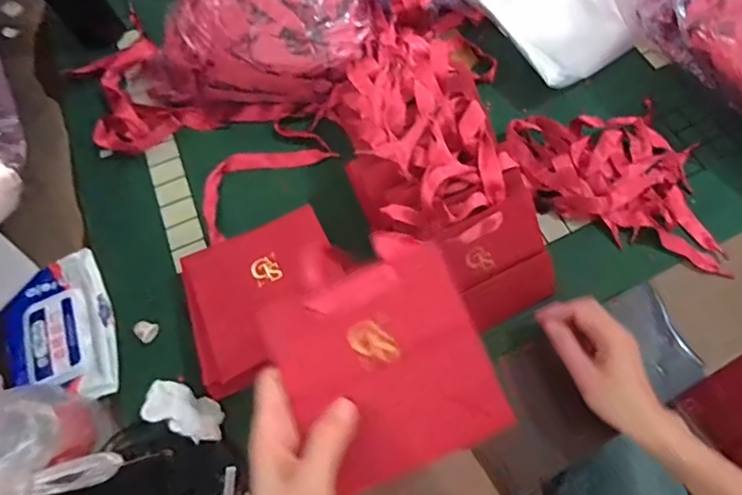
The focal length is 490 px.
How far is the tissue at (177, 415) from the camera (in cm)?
47.9
